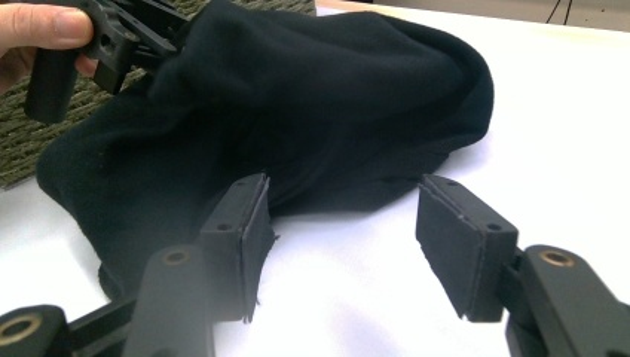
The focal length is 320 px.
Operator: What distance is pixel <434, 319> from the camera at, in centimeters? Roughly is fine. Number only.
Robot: 15
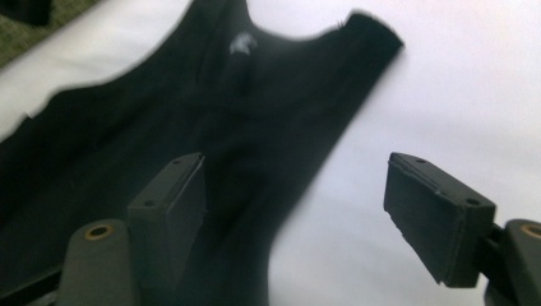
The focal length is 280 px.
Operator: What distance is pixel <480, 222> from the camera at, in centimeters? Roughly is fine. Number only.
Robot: 7
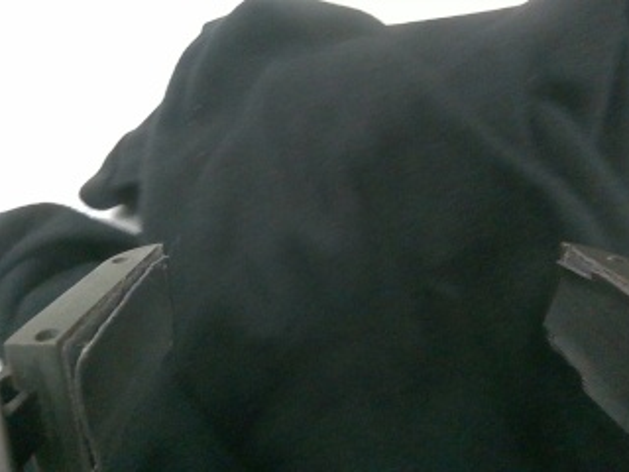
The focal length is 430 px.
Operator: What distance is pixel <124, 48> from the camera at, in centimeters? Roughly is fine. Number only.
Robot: 25
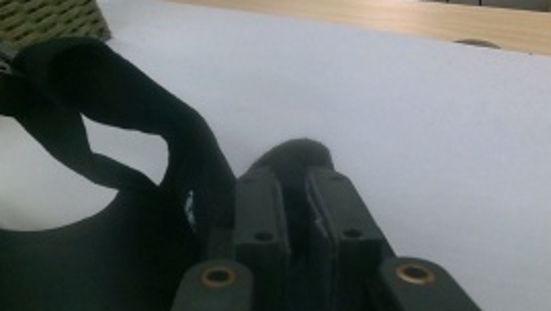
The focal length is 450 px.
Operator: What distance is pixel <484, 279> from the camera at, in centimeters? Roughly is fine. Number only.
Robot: 21
